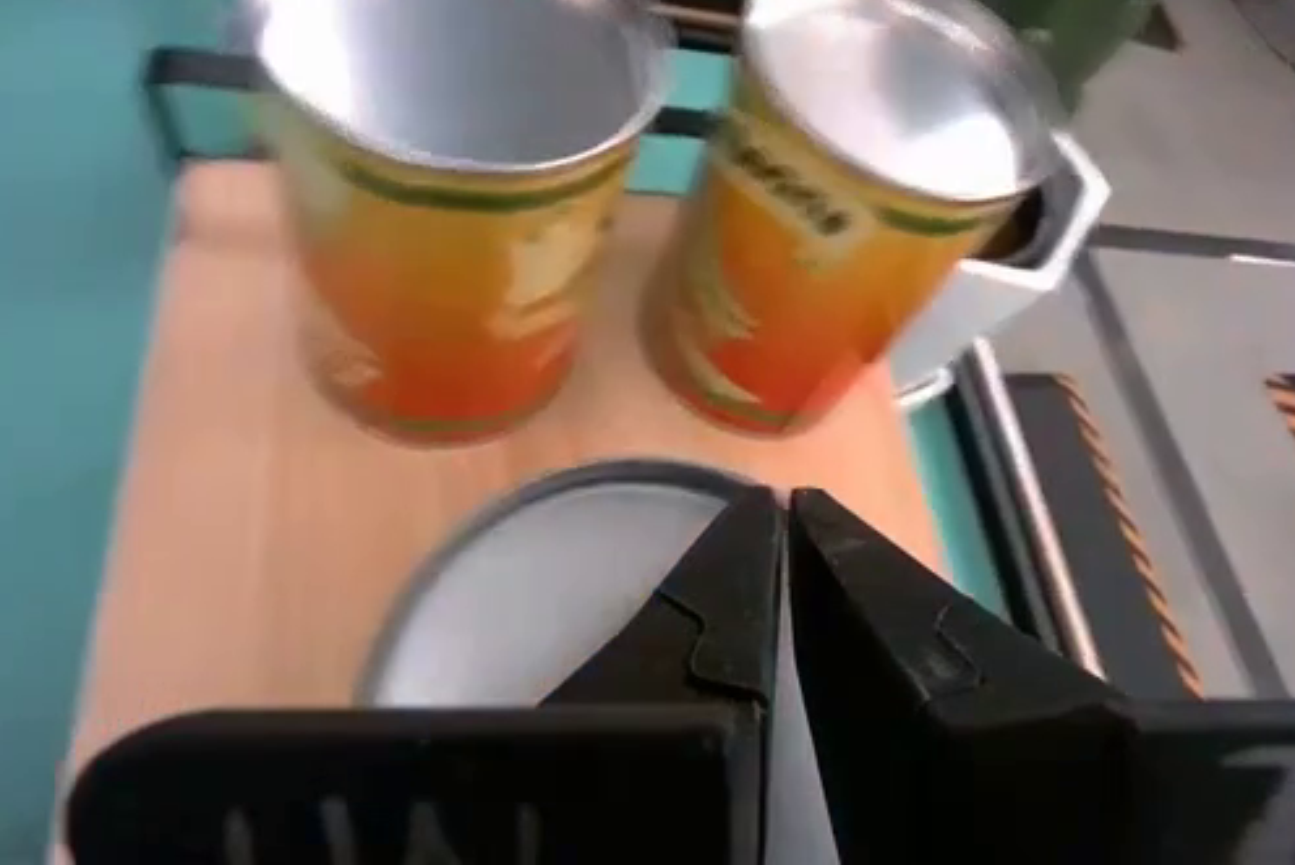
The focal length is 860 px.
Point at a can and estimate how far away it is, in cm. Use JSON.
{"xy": [883, 150], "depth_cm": 15.7}
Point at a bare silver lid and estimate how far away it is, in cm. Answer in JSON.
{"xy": [899, 71], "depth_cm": 17.0}
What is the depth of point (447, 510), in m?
0.199
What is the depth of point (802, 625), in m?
0.092
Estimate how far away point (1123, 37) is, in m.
0.280
